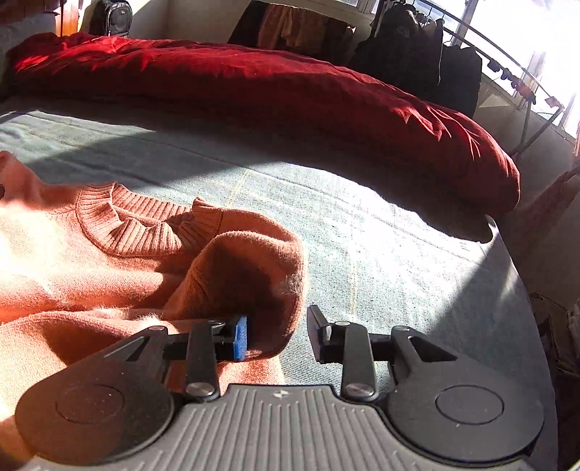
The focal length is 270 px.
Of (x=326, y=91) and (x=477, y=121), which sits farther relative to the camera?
(x=477, y=121)

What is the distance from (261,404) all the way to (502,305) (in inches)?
18.61

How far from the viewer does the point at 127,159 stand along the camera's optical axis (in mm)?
343

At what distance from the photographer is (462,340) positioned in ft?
0.860

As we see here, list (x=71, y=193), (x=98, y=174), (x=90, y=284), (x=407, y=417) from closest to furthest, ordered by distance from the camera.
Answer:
1. (x=407, y=417)
2. (x=90, y=284)
3. (x=71, y=193)
4. (x=98, y=174)

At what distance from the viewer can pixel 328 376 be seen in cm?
20.1

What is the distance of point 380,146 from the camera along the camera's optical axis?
49.0 centimetres

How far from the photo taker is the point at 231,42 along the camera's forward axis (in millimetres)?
1226

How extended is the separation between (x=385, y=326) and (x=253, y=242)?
0.180 m

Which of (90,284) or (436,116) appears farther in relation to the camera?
(436,116)

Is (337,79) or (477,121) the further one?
(477,121)

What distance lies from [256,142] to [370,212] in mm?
229

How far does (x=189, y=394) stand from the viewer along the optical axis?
5.5cm

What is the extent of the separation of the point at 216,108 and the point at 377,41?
101.5 centimetres

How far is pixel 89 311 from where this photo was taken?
15.7 cm

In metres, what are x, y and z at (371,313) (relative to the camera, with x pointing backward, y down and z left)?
(-0.258, 0.065, -0.092)

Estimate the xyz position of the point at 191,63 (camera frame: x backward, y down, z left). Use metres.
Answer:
(-0.469, -0.410, 0.195)

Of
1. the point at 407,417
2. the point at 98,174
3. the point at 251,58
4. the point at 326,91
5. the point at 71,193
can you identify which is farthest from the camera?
the point at 251,58

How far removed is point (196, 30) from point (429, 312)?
244.4 centimetres

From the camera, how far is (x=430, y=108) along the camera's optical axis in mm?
524

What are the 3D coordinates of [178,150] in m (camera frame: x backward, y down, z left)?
(-0.382, -0.154, 0.159)

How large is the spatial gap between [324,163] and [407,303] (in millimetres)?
281

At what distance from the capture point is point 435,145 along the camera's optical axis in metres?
0.469
